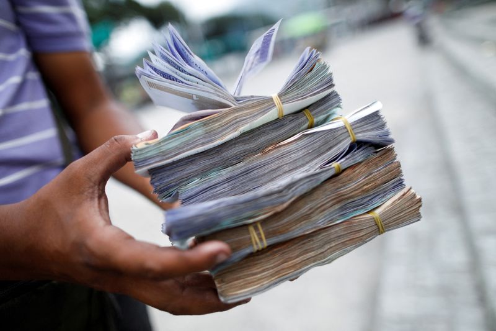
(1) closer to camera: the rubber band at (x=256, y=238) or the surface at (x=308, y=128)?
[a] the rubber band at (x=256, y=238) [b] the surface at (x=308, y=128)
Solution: a
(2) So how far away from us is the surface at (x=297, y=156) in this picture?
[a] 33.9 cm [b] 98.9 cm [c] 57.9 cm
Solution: a
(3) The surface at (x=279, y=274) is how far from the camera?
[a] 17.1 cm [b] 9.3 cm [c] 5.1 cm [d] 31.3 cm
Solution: d
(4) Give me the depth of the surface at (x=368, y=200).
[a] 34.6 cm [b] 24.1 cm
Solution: a
